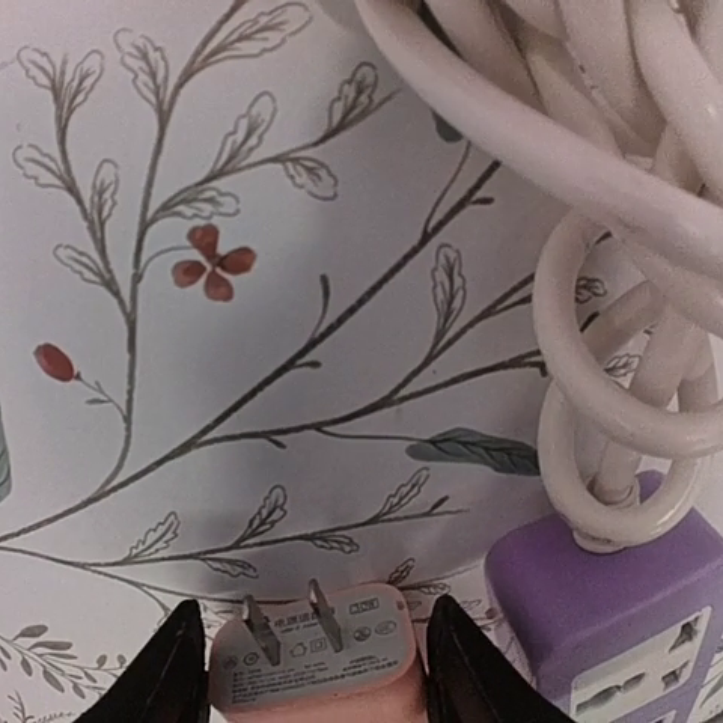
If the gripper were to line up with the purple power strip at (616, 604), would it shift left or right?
right
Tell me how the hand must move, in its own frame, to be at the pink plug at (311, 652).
0.0 in left, 0.0 in down and 0.3 in back
